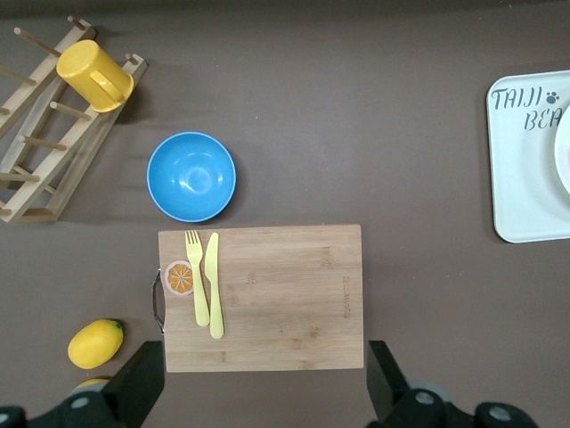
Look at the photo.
Operator: The orange near <179, 280>: how wide?
Robot: Approximately 0.046 m.
Operator: Judging by the image, how wide do you think the plate near <191, 173> is?
Robot: Approximately 0.132 m.
Operator: What distance separates the plate near <191, 173> from the orange near <179, 280>?
Robot: Approximately 0.174 m.
